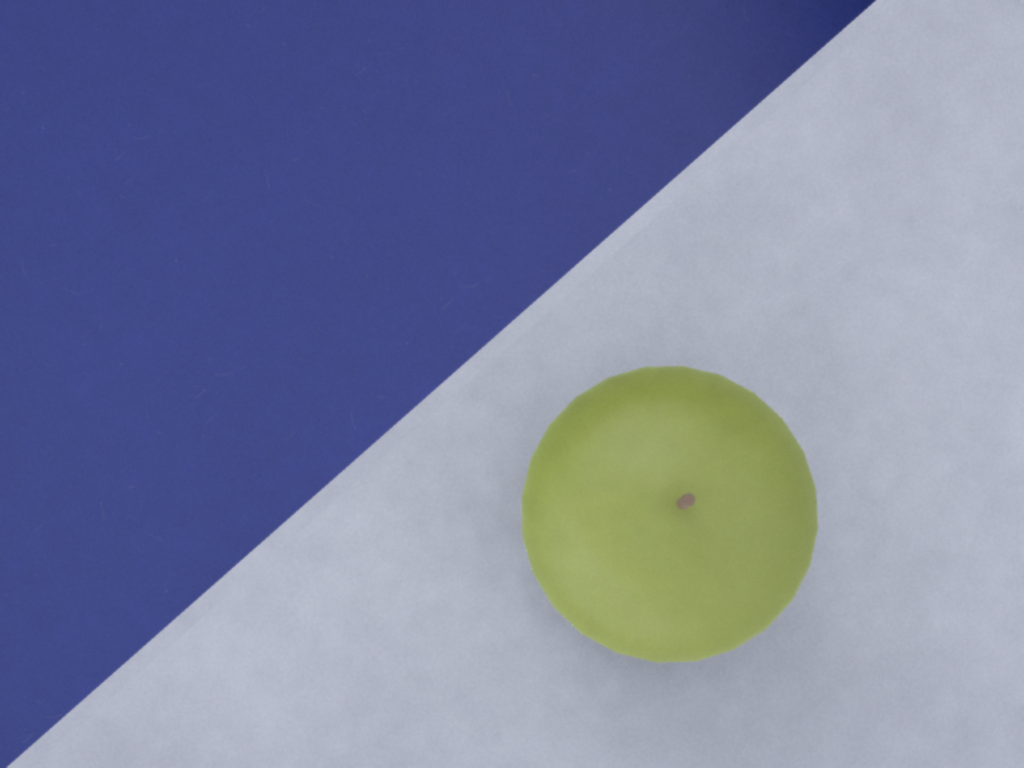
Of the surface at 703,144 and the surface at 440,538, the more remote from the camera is the surface at 703,144.
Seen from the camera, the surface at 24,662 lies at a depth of 95.9 centimetres.
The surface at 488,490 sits 36.1 centimetres from the camera.
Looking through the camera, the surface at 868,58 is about 37.7 centimetres away.
